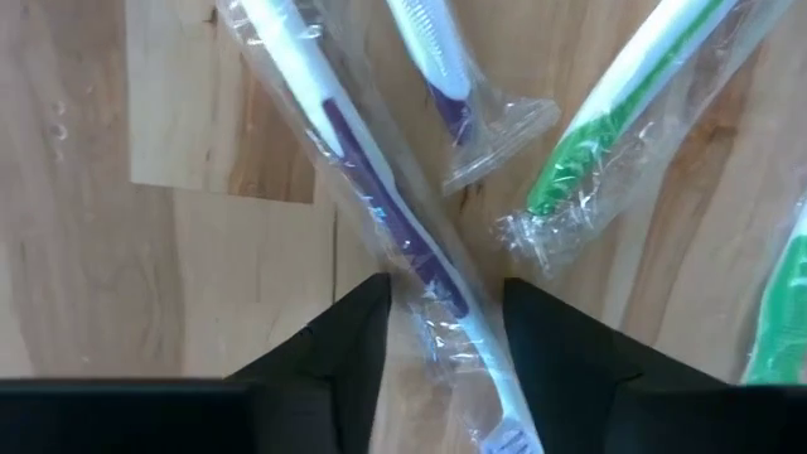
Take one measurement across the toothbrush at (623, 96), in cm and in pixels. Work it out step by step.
Physical span ≈ 1.2 cm
Opposite edges: (602, 78), (641, 112)
Span in the image = √((641 - 602)² + (112 - 78)²) = 52 px
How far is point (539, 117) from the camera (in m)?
0.089
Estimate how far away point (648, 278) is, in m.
0.101
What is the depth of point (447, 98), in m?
0.086
